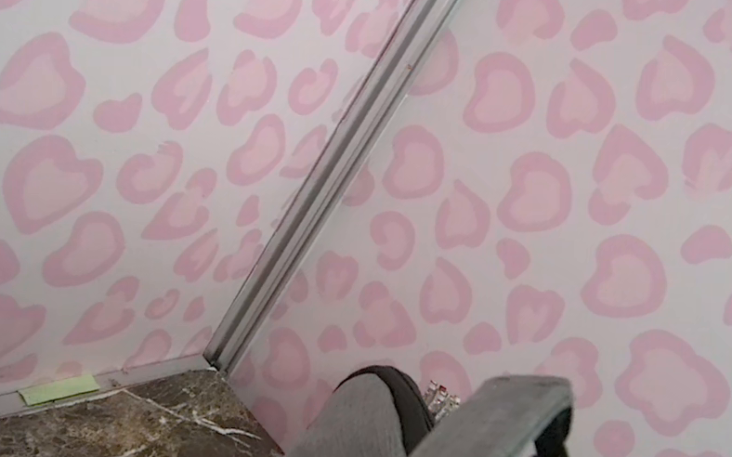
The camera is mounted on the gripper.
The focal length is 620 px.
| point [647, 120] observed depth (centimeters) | 57.6 |
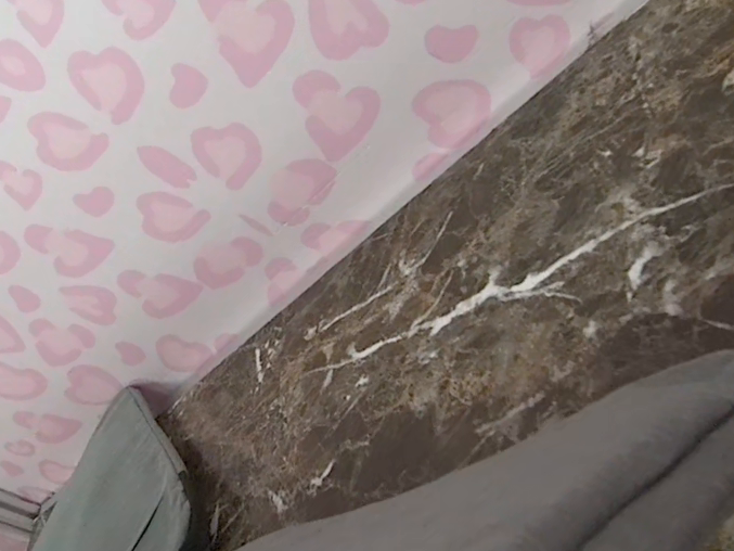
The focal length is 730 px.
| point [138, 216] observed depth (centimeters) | 63.2 |
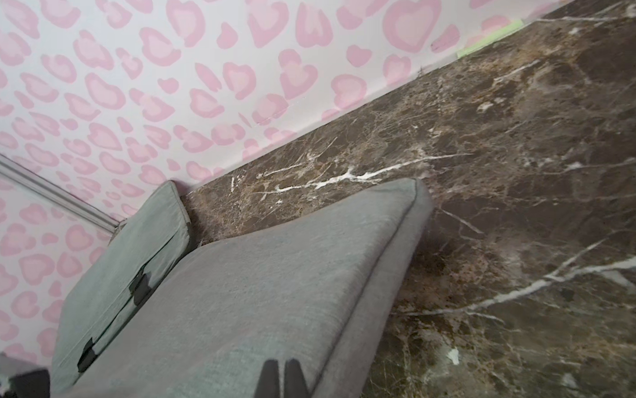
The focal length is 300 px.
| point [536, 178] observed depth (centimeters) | 30.6 |
